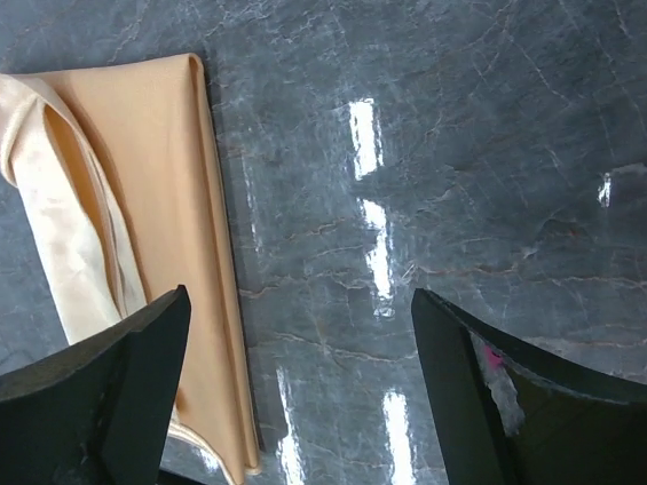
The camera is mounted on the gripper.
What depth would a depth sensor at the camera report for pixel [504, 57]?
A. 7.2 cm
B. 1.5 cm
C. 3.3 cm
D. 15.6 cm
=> D
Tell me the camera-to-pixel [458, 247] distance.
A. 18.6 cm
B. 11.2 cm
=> A
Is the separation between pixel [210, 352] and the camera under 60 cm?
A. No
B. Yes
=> B
